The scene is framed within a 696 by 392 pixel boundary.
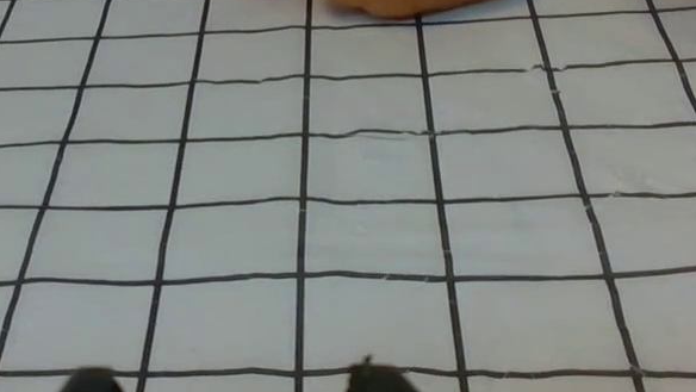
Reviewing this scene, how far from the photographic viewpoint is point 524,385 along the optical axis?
31.1 cm

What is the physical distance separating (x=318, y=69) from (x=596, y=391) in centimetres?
18.9

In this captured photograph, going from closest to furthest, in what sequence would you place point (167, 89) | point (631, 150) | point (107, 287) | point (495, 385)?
point (495, 385) < point (107, 287) < point (631, 150) < point (167, 89)

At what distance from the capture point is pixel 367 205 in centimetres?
37.6

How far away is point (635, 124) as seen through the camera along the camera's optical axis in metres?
0.41

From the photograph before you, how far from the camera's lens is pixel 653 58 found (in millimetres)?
441

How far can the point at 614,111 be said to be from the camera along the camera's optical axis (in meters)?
0.41

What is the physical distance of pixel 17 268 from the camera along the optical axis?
0.35 meters

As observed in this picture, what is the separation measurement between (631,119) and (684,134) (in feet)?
0.06

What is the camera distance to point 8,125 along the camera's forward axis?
42.0cm

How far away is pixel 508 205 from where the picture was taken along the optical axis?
37.4 centimetres

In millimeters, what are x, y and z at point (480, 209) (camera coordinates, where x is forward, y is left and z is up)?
(373, -44, -4)

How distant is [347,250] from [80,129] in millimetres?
129

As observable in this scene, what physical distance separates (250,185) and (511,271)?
98 mm

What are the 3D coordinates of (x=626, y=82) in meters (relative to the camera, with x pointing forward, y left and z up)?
(0.428, -0.105, 0.043)

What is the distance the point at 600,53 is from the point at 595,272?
0.13 meters

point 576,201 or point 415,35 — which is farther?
point 415,35

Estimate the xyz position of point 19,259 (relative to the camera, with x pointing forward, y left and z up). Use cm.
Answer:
(35.9, 11.2, -2.2)

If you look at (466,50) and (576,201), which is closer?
(576,201)

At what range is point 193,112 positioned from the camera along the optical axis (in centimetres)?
42.3

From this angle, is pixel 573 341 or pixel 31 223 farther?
pixel 31 223

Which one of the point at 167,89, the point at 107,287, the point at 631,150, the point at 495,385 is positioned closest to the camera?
the point at 495,385

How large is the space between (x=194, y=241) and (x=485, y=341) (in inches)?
4.07
